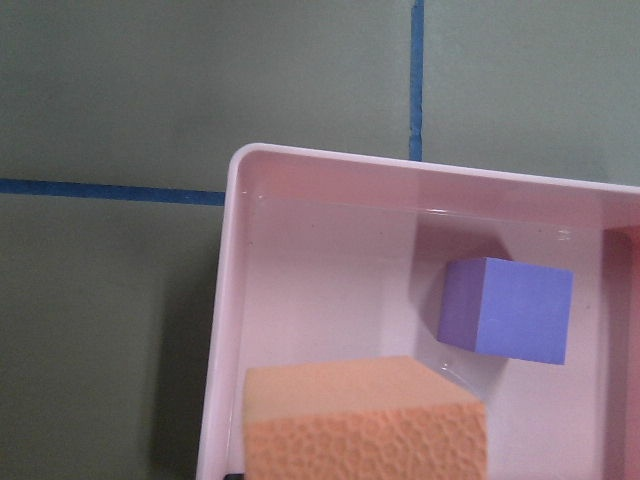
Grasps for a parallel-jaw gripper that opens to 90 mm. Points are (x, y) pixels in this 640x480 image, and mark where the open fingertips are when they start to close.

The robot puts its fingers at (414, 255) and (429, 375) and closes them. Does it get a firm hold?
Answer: No

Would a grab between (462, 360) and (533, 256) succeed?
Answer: Yes

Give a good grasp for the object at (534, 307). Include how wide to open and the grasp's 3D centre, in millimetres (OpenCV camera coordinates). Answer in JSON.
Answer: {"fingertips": [[496, 368], [506, 249]], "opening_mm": 83, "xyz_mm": [126, 46, 324]}

